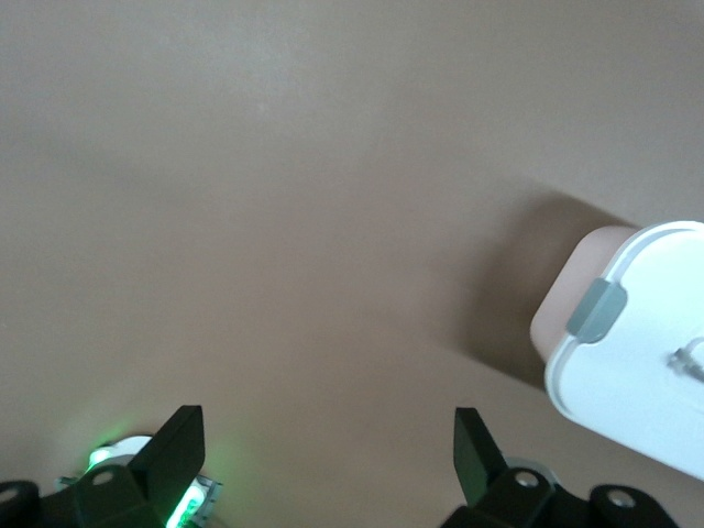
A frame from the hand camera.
[INFO] the lid from gripper fingertips: 407 millimetres
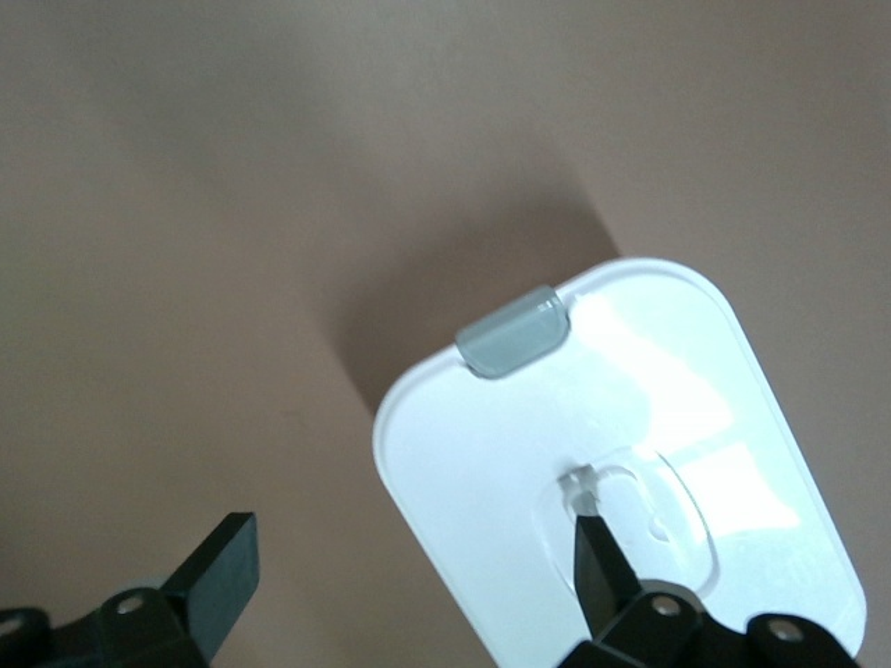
[INFO] the lid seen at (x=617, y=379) from gripper fingertips: 195 millimetres
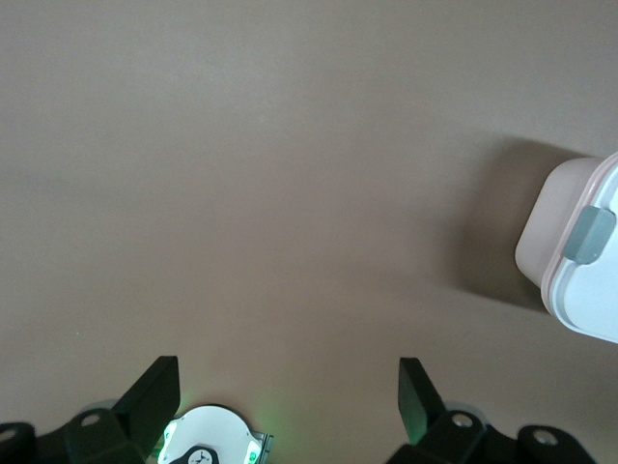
[INFO] the lid seen at (x=580, y=279) from gripper fingertips: 446 millimetres
